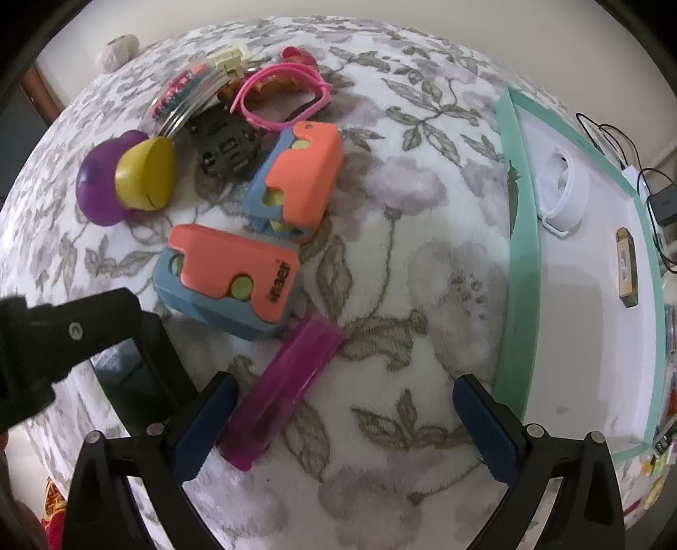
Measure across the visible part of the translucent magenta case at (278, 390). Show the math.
Actual span ≈ 2.0 cm
Opposite edges: (258, 377), (297, 404)
Apparent span = √((297 - 258)² + (404 - 377)²) = 47 px
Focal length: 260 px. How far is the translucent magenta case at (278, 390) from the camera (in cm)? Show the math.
Depth = focal length · actual span / apparent span = 260 · 2.0 / 47 = 11.1 cm
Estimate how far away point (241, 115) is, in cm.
12.0
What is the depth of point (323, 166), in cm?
11.6
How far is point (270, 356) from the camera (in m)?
0.113
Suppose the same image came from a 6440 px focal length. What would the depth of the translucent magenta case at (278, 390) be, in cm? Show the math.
Depth = focal length · actual span / apparent span = 6440 · 2.0 / 47 = 274.0 cm
